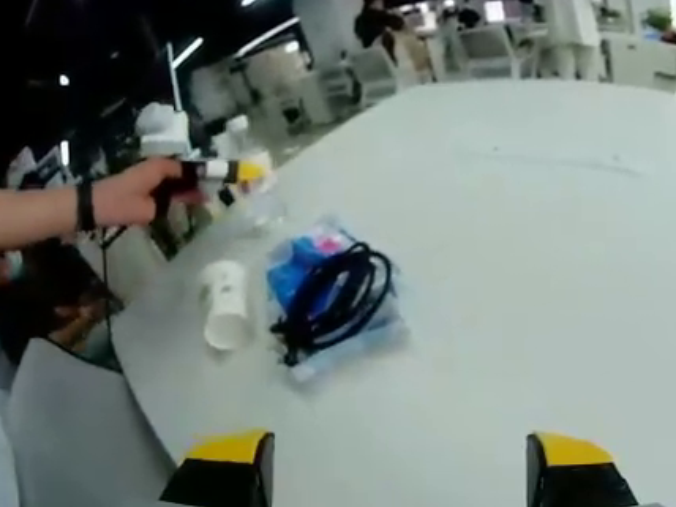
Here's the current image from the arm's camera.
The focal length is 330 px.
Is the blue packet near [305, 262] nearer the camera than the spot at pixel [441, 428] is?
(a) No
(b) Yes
(a)

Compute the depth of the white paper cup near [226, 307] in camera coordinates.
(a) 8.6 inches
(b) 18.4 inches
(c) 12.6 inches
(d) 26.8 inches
(c)

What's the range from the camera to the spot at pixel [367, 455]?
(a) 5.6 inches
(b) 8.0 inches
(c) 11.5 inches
(b)

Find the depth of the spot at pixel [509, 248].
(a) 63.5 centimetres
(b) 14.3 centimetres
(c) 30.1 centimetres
(c)

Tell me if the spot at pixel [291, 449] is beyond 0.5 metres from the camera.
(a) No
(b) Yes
(a)

